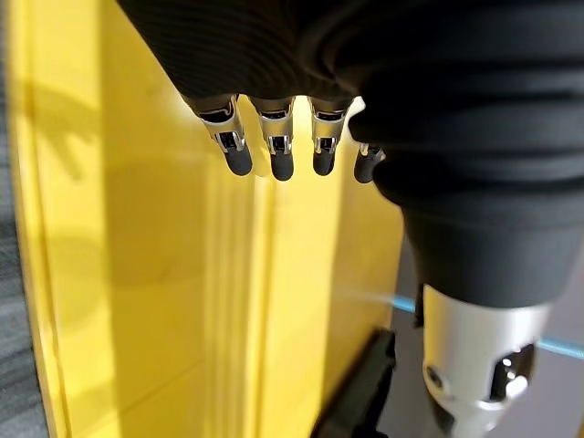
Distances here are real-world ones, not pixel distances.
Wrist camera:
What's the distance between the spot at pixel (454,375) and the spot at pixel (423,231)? 3.5 centimeters
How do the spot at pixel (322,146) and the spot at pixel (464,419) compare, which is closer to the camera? The spot at pixel (464,419)
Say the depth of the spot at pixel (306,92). 9.1 centimeters
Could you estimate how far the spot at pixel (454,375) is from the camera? 6.6 centimeters
